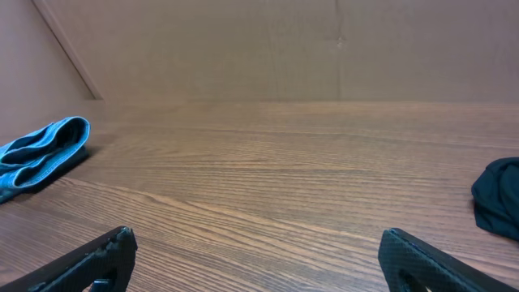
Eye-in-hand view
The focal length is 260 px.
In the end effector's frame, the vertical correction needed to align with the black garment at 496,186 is 3.4in down.
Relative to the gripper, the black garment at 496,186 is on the right.
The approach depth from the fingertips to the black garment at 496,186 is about 6.6in.
